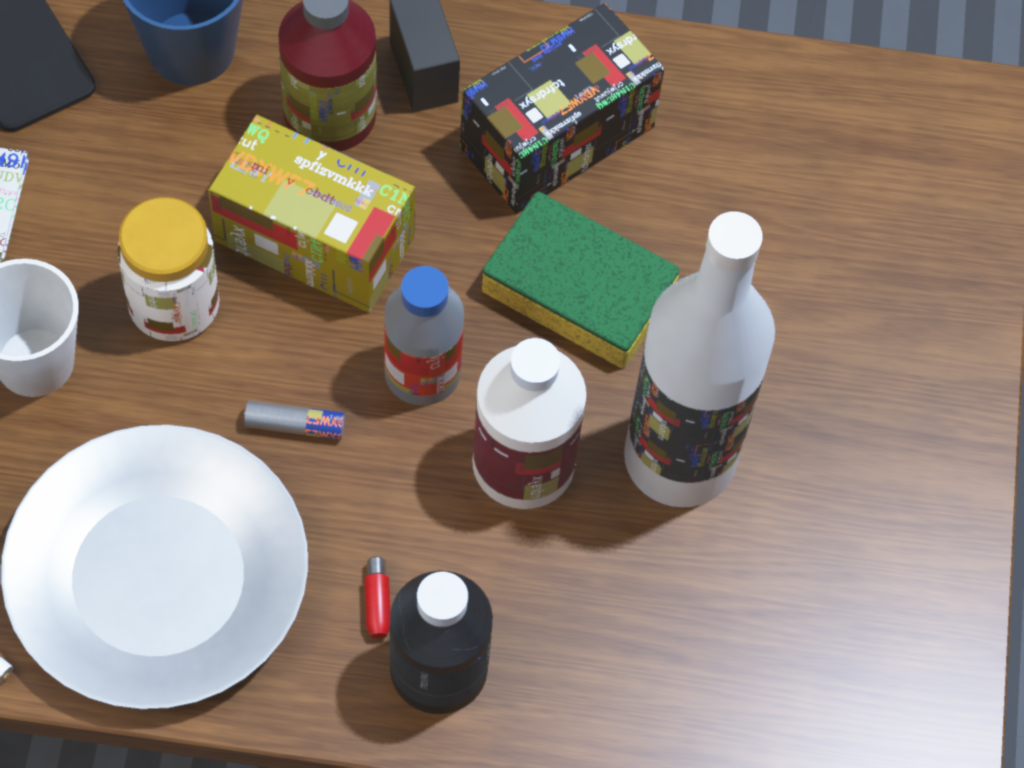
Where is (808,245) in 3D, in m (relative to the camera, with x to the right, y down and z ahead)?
(0.207, -0.097, 1.785)

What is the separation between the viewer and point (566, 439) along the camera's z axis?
5.279 feet

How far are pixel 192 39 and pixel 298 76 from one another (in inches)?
3.33

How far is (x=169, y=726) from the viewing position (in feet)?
5.287

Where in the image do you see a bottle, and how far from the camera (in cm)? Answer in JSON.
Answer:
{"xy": [440, 641], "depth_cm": 153.5}

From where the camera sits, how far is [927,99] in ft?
6.043

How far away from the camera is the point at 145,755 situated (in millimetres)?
2275

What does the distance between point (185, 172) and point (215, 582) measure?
1.021ft

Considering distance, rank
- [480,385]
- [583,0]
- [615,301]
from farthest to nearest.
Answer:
[583,0] → [615,301] → [480,385]

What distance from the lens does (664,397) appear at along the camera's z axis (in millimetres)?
1565

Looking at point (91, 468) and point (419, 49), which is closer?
point (91, 468)

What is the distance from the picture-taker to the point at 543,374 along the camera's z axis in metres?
1.562

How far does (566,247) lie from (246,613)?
0.333m

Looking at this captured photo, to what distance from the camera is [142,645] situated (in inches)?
64.17

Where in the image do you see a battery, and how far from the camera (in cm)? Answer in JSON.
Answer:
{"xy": [294, 419], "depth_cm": 168.9}

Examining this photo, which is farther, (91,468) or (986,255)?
(986,255)

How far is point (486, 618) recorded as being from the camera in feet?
5.094

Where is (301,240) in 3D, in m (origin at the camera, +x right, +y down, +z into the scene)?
(-0.140, -0.096, 1.700)

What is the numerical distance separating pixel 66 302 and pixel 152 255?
0.074 metres
